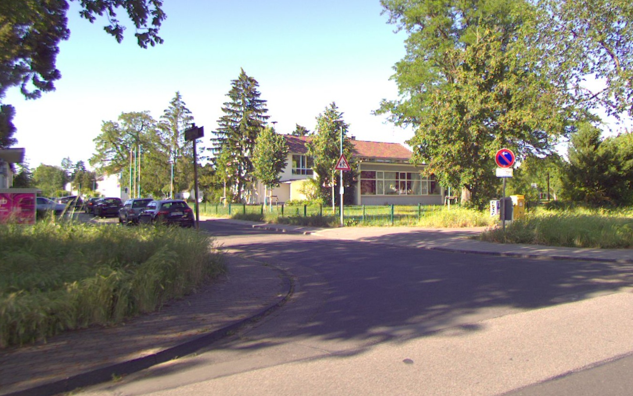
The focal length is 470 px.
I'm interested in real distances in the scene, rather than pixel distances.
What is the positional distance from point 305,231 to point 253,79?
2020 inches

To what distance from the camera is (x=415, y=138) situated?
23.7 m

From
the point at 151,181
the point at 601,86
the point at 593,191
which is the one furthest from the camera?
the point at 151,181

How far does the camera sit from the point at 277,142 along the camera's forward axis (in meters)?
34.6

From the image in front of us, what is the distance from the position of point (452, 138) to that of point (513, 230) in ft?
31.3

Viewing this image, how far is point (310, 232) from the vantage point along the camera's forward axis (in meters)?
18.2

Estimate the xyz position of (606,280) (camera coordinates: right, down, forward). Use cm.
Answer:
(480, 131, 771)

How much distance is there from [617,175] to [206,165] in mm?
48700

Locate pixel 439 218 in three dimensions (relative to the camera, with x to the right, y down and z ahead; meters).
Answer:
(5.26, 0.83, 19.88)

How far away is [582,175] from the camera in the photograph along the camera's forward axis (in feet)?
100

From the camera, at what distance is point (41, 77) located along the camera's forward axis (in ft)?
63.5

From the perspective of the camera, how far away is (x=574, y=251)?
11.5 metres

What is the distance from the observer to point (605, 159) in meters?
29.3

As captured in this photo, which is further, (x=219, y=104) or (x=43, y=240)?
(x=219, y=104)

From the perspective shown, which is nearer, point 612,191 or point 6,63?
point 6,63

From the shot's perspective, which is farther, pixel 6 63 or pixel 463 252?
pixel 6 63

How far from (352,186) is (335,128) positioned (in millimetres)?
16264

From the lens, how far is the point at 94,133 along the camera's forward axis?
234ft

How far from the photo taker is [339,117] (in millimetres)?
31231

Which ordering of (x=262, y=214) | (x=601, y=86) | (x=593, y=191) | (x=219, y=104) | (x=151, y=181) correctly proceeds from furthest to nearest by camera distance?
(x=151, y=181) > (x=219, y=104) > (x=593, y=191) > (x=262, y=214) > (x=601, y=86)

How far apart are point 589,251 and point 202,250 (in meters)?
9.29

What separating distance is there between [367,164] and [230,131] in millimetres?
24520

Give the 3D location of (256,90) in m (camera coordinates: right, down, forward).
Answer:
(-8.45, -14.50, 65.28)
